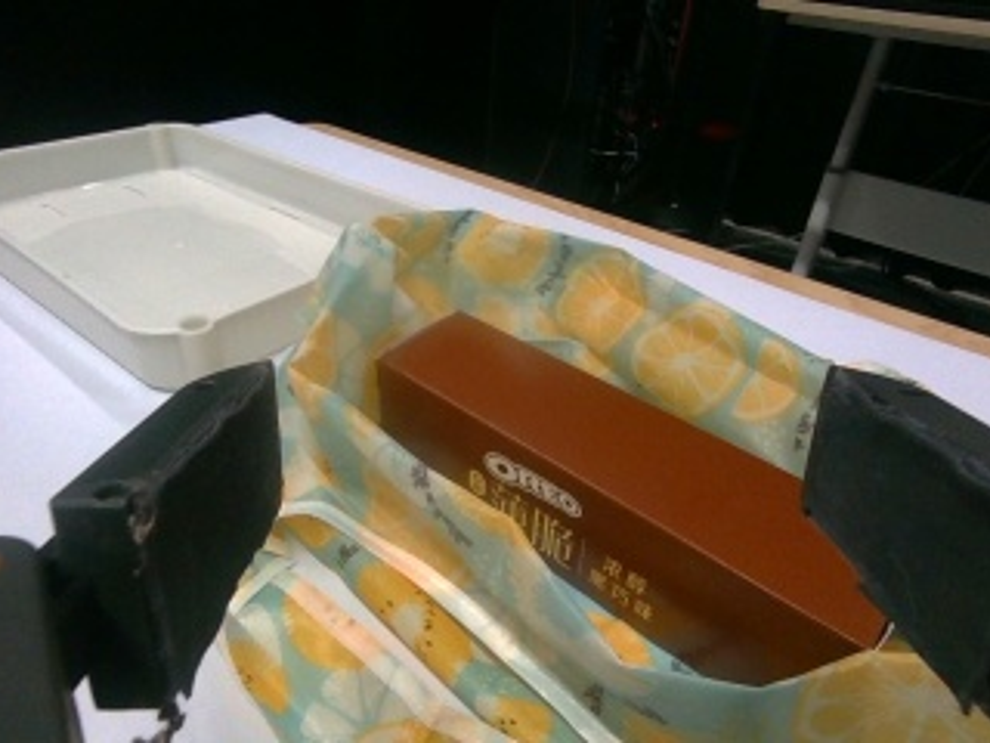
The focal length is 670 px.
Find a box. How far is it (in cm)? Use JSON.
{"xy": [626, 499], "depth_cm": 20.7}
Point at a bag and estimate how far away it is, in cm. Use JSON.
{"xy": [549, 295], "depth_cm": 33.8}
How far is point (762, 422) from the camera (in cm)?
24.2
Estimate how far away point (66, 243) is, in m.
0.457
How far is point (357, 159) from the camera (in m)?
0.636
